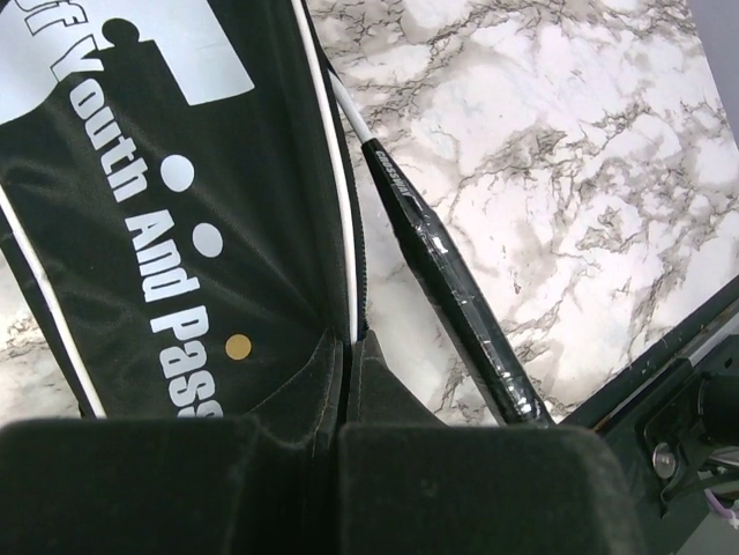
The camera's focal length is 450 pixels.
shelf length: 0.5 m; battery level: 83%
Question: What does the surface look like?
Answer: White and grey marble pattern

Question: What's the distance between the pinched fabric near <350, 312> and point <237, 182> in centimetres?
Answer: 6.4 cm

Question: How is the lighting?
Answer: Bright, with some glare

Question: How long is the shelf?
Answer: The shelf is 0.5 m long.

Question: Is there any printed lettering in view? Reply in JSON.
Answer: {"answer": "yes"}

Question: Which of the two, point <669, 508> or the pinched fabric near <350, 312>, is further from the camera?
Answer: point <669, 508>

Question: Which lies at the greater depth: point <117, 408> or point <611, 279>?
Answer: point <611, 279>

